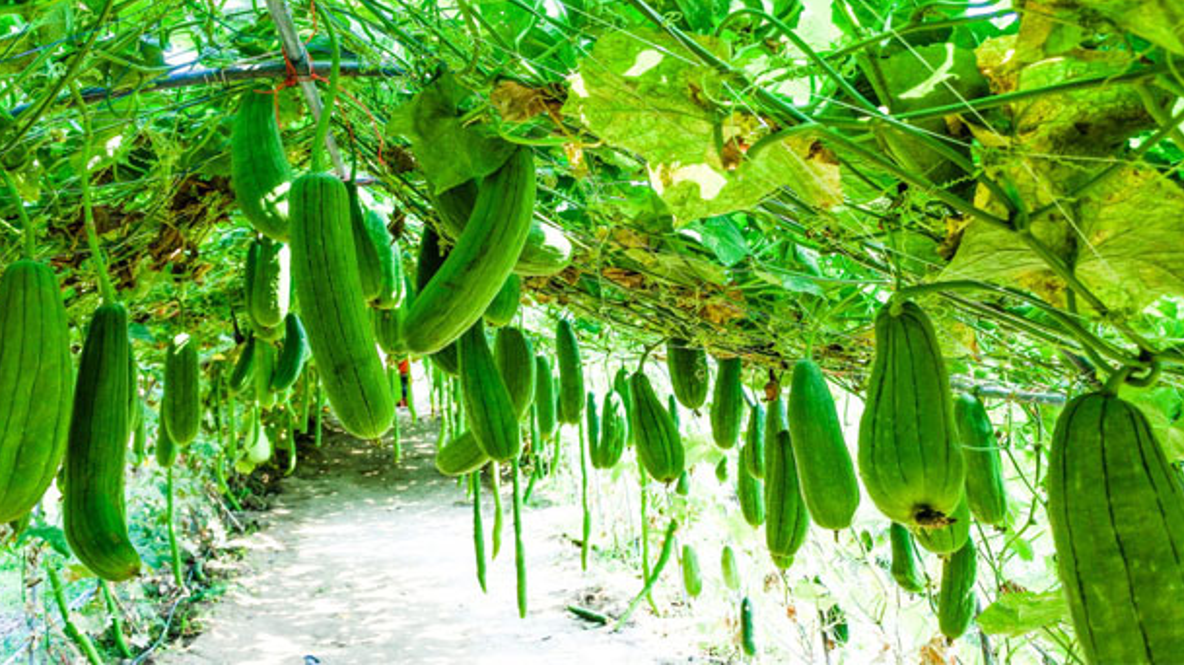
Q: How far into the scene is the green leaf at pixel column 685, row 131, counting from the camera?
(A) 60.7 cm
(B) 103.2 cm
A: (B) 103.2 cm
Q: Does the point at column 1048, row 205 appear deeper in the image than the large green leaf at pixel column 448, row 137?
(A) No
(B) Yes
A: (A) No
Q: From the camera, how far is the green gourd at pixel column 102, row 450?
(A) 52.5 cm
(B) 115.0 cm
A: (B) 115.0 cm
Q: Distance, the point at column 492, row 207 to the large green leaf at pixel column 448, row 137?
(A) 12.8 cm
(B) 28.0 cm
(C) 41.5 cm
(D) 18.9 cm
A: (A) 12.8 cm
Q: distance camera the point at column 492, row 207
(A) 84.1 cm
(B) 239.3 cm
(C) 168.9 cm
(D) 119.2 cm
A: (D) 119.2 cm
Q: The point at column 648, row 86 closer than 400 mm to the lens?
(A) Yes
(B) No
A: (B) No
